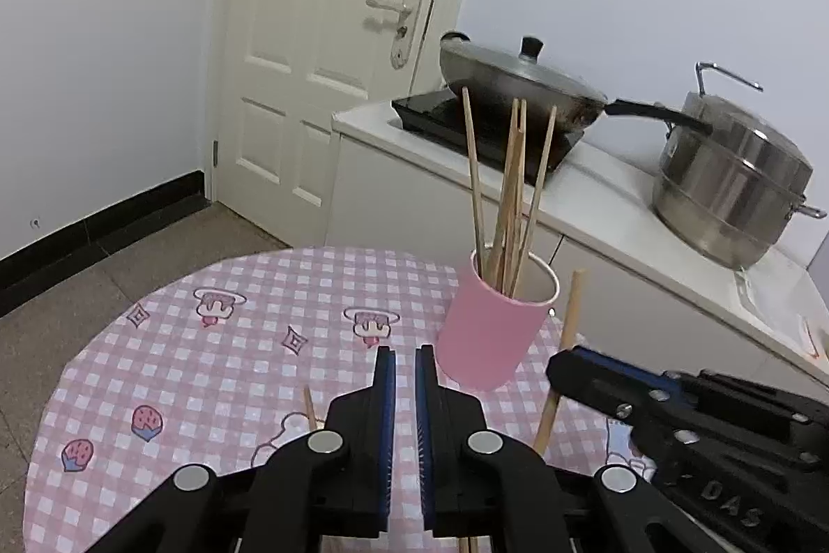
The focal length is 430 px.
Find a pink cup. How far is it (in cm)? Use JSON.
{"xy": [489, 332], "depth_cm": 33.3}
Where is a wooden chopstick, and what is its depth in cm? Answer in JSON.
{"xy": [333, 546], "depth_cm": 23.1}
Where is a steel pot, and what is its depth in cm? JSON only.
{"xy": [728, 190], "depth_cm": 51.4}
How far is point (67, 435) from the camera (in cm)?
22.7
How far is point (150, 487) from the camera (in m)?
0.225
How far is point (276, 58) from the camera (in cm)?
128.1
